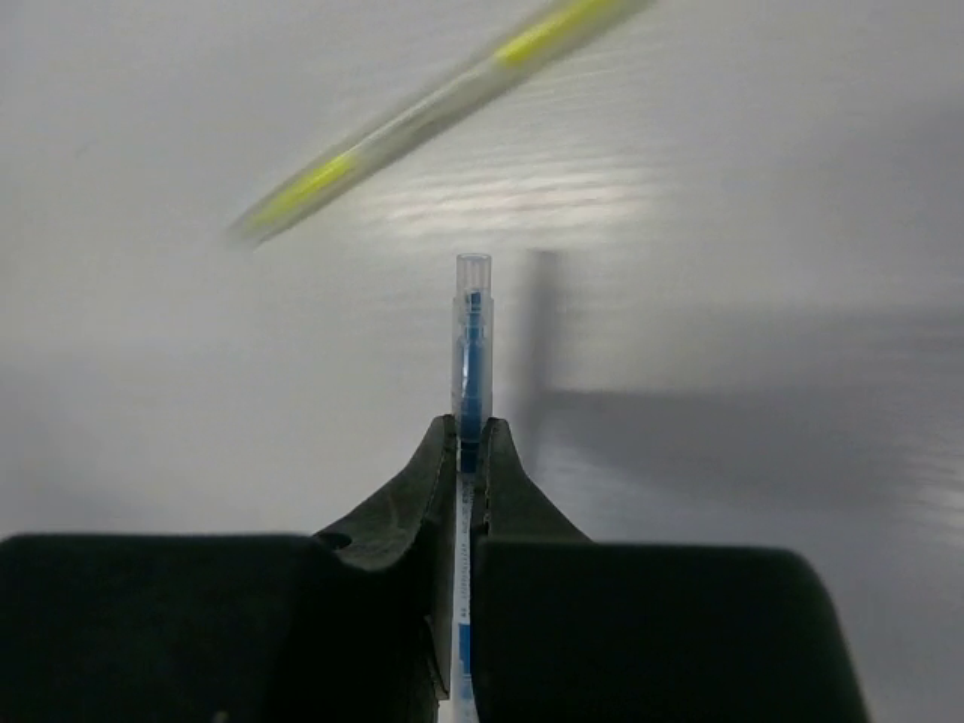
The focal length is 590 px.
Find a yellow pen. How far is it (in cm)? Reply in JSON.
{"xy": [547, 41], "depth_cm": 14.4}
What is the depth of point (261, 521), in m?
0.217
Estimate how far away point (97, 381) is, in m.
0.235
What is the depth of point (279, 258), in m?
0.189
